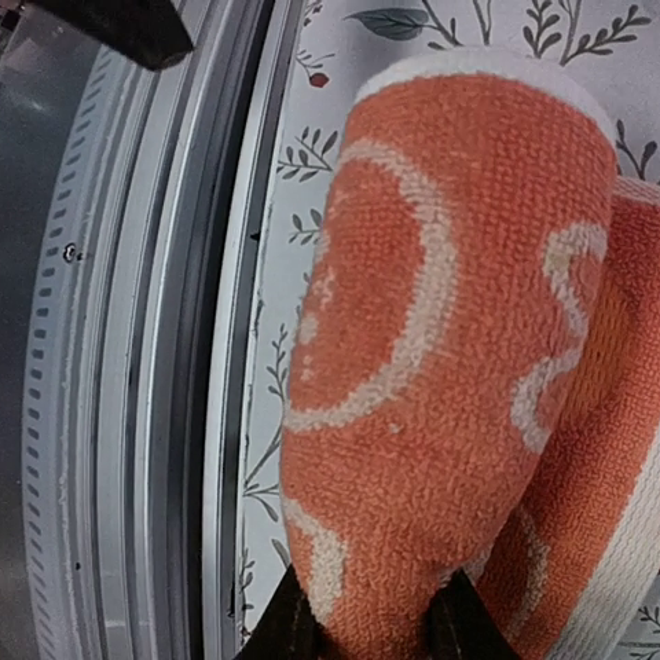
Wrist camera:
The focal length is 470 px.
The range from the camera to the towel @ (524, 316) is 6.4 centimeters.
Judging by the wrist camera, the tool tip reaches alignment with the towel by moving up.
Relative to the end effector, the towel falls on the right.
